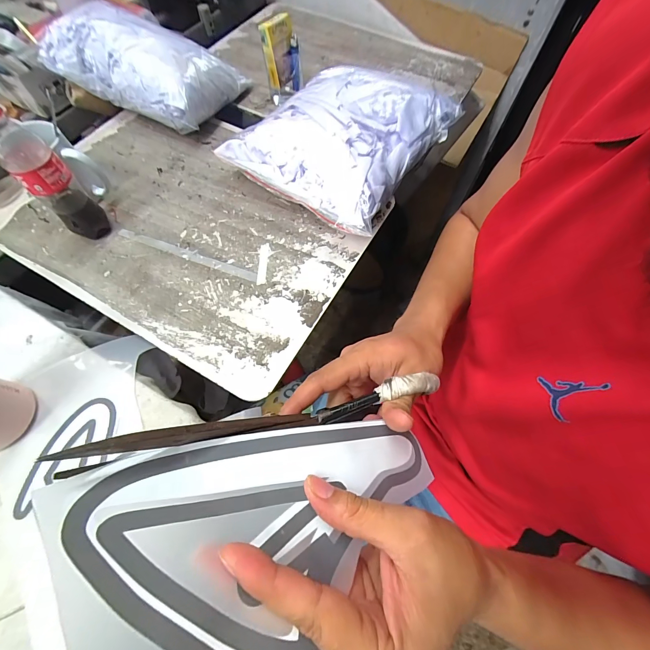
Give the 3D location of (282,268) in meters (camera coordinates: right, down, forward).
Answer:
(-0.061, -0.083, 0.477)

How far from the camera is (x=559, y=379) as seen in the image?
252mm

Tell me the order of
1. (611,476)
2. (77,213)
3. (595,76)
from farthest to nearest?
(77,213)
(611,476)
(595,76)

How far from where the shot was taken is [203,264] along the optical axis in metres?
0.483

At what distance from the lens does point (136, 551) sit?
135 mm

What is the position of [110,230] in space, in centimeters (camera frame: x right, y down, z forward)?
(-32.7, -14.6, 50.7)

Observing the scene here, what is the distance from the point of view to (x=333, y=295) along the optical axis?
45.8cm

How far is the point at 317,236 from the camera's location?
0.501 m

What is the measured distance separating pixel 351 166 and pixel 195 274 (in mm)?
277

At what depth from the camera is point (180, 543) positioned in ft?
0.477

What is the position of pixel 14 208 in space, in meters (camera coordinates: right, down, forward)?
(-0.493, -0.186, 0.531)

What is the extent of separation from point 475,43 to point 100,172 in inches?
38.67

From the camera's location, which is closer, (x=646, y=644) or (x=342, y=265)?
(x=646, y=644)

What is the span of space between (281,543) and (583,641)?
8.43 inches

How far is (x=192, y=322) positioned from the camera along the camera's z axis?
444mm

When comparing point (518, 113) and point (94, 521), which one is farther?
point (518, 113)

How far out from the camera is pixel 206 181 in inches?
21.82

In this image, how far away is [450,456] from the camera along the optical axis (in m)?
0.420

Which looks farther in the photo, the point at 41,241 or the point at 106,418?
the point at 41,241

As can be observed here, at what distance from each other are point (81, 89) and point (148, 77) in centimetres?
15.0

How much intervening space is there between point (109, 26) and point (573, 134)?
0.685 metres

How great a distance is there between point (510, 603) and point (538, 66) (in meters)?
1.209

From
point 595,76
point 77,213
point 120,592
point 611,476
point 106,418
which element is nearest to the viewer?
point 120,592
